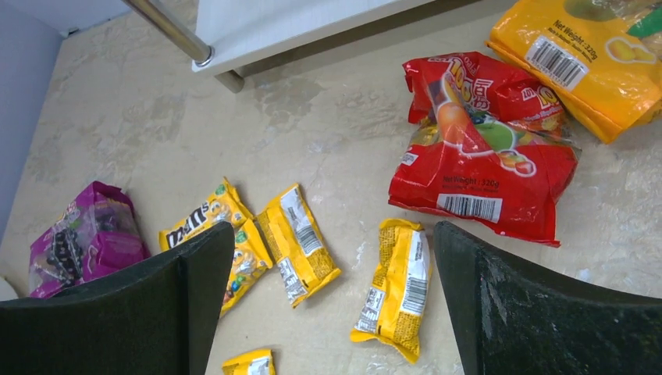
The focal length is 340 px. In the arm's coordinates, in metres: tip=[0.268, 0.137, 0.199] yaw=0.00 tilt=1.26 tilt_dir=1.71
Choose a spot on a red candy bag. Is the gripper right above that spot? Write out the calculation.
Red candy bag: pixel (485, 171)
Going straight down, the gripper lands at: (411, 267)
Error right in the image ≈ 0.068 m
Error up in the image ≈ 0.060 m
Image right, in the arm's axes = (cos(yaw), sin(yaw)) = (cos(0.00), sin(0.00)) = (1.000, 0.000)
Image up, in the arm's axes = (-sin(yaw), cos(yaw)) = (0.000, 1.000)
Move = error right * image right + error up * image up = 0.068 * (1.000, 0.000) + 0.060 * (0.000, 1.000) = (0.068, 0.060) m
Goal = tip + move = (0.268, 0.137) + (0.068, 0.060) = (0.336, 0.197) m
Distance to move = sqrt(0.068^2 + 0.060^2) = 0.091 m
Lined up (within 0.02 m)? 0.091 >= 0.02, so no
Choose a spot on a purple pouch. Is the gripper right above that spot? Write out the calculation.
Purple pouch: pixel (90, 245)
Going straight down, the gripper lands at: (411, 267)
Error right in the image ≈ -0.379 m
Error up in the image ≈ 0.038 m
Image right, in the arm's axes = (cos(yaw), sin(yaw)) = (cos(0.00), sin(0.00)) = (1.000, 0.000)
Image up, in the arm's axes = (-sin(yaw), cos(yaw)) = (0.000, 1.000)
Move = error right * image right + error up * image up = -0.379 * (1.000, 0.000) + 0.038 * (0.000, 1.000) = (-0.379, 0.038) m
Goal = tip + move = (0.268, 0.137) + (-0.379, 0.038) = (-0.111, 0.175) m
Distance to move = sqrt((-0.379)^2 + 0.038^2) = 0.381 m
Lined up (within 0.02 m)? 0.381 >= 0.02, so no
